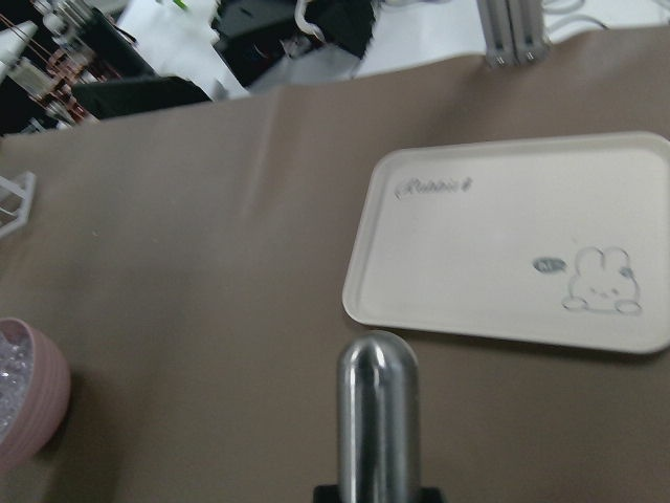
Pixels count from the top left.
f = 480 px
Question: Which would the camera see as farther away: pixel (271,288) or pixel (383,351)? Answer in a sentence.
Answer: Of pixel (271,288) and pixel (383,351), the one farther from the camera is pixel (271,288).

Question: Give me the range from the camera to pixel (325,72). Report lengths in mm. Answer in a sentence.
Answer: Pixel (325,72) appears at a camera distance of 917 millimeters.

Question: Find the difference in distance from the camera, pixel (124,107) versus pixel (415,456). Report lengths in mm. Answer in a sentence.
Answer: The camera's distance to pixel (124,107) is greater than its distance to pixel (415,456) by 855 millimeters.

Question: In this photo, does pixel (101,472) lie less than 800 millimeters from the point the shot was taken from?
Answer: yep

Question: Depth to pixel (70,178), please. Report lengths in mm. Answer in a sentence.
Answer: The distance from the camera to pixel (70,178) is 929 millimeters.

